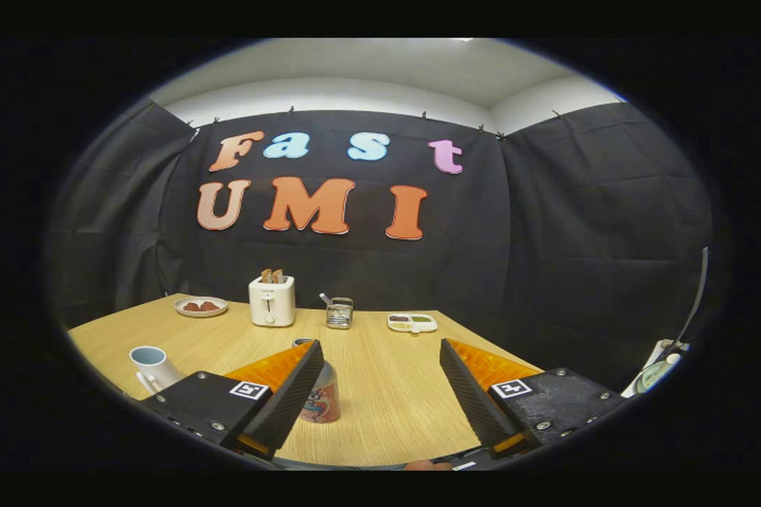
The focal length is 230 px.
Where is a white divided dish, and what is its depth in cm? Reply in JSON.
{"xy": [411, 323], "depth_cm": 74.9}
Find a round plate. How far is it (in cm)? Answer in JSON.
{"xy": [200, 306], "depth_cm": 66.9}
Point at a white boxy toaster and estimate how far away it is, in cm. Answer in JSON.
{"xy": [272, 302], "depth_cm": 63.6}
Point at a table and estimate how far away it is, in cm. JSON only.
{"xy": [384, 395], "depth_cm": 34.9}
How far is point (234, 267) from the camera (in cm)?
91.3
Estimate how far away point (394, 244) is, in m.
0.967
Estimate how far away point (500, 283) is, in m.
0.995
